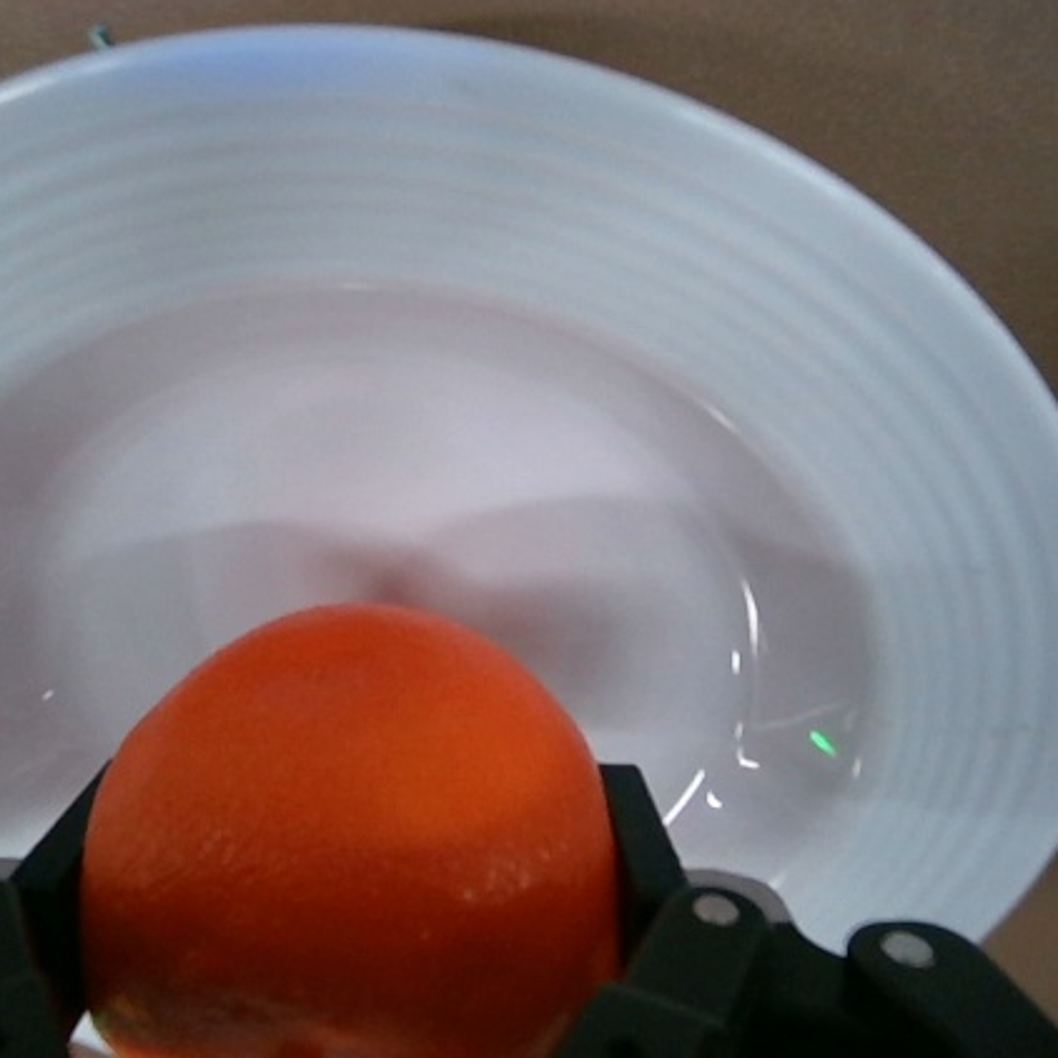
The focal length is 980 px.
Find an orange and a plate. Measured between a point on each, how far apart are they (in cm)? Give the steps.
Orange: pixel (352, 851), depth: about 10.5 cm
Plate: pixel (194, 337), depth: about 13.7 cm
Offset in the image plane: about 6.5 cm
Depth offset = 13.7 - 10.5 = 3.2 cm
Total distance = sqrt(offset in the image plane^2 + depth offset^2) = sqrt(6.5^2 + 3.2^2) = 7.2 cm
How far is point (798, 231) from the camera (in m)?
0.112
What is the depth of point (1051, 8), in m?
0.119
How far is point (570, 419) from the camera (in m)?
0.141
